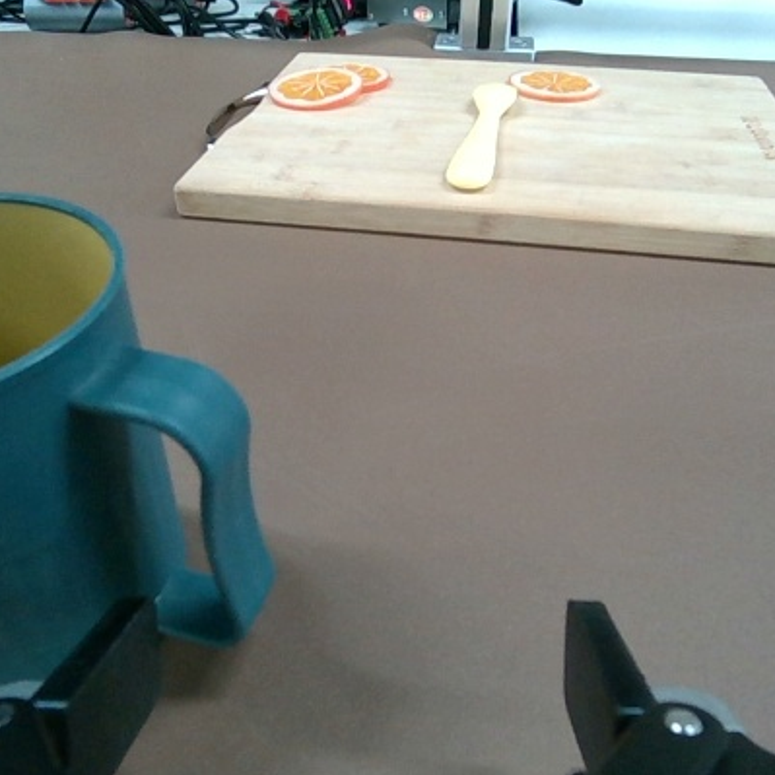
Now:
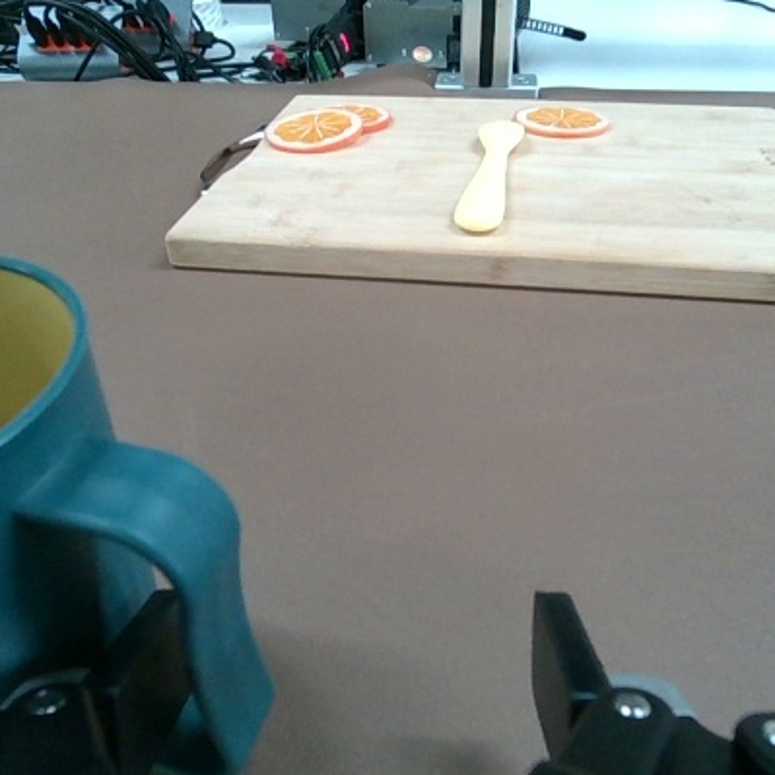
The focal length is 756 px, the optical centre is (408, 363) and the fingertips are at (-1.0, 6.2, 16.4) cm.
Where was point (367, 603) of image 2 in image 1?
[357, 513]
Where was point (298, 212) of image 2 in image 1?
[299, 167]
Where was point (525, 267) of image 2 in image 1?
[511, 223]
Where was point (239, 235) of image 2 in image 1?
[244, 188]
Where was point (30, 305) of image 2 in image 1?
[71, 240]
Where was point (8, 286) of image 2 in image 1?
[52, 223]
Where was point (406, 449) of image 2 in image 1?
[397, 386]
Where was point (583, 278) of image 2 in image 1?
[565, 235]
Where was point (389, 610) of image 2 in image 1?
[376, 520]
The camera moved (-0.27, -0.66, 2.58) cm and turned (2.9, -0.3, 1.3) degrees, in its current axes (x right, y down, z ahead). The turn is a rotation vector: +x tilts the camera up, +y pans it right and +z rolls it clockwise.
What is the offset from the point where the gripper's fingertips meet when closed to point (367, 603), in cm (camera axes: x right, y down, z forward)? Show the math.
Same point in image 1: (357, 513)
Lens distortion: small
With the camera's turn undone = (357, 513) rotated by (-2.9, 0.3, -1.3) degrees = (364, 554)
Parallax in y = 554 - 603 = -49 px
Pixels from centre = 554 - 363 = 191 px
Depth = (focal length × move down - pixels from centre × move ahead) / parallax = (756 × (-0.66) - 191 × 2.58) / (-49) = (-498.96 - 492.78) / (-49) = -991.74 / (-49) = 20.2 cm
Right of the camera = (x - centre x) × depth / focal length = (367 - 408) × 20.2 / 756 = -1.1 cm
Down from the camera = (y - centre y) × depth / focal length = (603 - 363) × 20.2 / 756 = 6.4 cm
Offset = (right, down, depth) - fingertips = (-1.1, 6.4, 20.2) - (-1.0, 6.2, 16.4) = (-0.1, 0.2, 3.8) cm
Is that point where the fingertips would close? no
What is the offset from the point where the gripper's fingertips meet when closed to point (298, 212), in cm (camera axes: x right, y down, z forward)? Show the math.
Same point in image 1: (299, 167)
Lens distortion: small
With the camera's turn undone = (299, 167) rotated by (-2.9, 0.3, -1.3) degrees = (300, 210)
Parallax in x = 300 - 298 = 2 px, too small to triangulate
Depth by eye ≈ 36.7 cm
Right of the camera = (x - centre x) × depth / focal length = (298 - 408) × 36.7 / 756 = -5.3 cm
Down from the camera = (y - centre y) × depth / focal length = (212 - 363) × 36.7 / 756 = -7.3 cm
Offset = (right, down, depth) - fingertips = (-5.3, -7.3, 36.7) - (-1.0, 6.2, 16.4) = (-4.3, -13.5, 20.3) cm
Is that point where the fingertips would close? no
